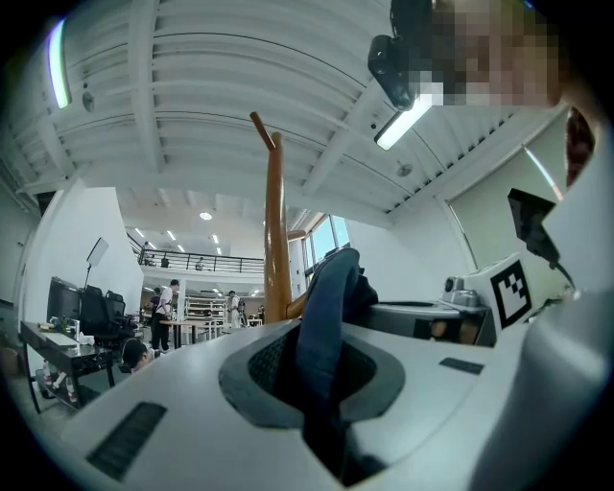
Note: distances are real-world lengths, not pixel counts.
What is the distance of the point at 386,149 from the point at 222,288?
7653 mm

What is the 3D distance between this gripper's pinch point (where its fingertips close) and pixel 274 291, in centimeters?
6.4

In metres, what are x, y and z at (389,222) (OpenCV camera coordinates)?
(1.709, -0.496, 2.780)

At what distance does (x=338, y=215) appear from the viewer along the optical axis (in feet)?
7.387

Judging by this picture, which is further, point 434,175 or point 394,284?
point 394,284

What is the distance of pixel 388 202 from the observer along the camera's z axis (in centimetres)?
249.3

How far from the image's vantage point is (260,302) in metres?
7.014

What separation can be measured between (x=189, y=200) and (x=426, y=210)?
7065mm

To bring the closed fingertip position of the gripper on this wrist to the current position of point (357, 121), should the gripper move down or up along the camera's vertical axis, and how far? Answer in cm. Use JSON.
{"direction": "up", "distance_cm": 122.2}

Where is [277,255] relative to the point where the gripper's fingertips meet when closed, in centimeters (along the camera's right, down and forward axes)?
(-4.4, -4.2, 6.4)

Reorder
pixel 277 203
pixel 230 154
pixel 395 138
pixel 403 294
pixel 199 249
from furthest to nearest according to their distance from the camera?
pixel 199 249, pixel 403 294, pixel 230 154, pixel 395 138, pixel 277 203

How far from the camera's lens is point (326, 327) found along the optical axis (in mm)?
77

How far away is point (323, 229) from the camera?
18.096ft

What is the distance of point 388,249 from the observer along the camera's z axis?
291.6 centimetres

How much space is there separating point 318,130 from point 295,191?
814 millimetres

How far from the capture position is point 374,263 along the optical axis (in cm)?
321.6

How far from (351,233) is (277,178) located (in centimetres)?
385.4

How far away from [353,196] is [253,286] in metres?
6.094

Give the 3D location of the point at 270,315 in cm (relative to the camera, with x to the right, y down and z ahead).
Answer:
(-4.1, 7.7, 14.8)

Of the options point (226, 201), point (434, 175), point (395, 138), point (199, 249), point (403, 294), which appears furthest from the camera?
point (199, 249)

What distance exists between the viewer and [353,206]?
233.8cm

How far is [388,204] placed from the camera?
253.9cm

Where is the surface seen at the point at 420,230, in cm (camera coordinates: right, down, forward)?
(210.6, -29.8, 228.8)

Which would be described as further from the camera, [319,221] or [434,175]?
[319,221]

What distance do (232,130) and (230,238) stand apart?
5.906 meters

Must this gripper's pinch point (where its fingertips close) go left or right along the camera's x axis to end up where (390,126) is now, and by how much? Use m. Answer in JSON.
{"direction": "right", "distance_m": 0.722}

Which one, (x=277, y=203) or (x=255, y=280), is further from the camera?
(x=255, y=280)
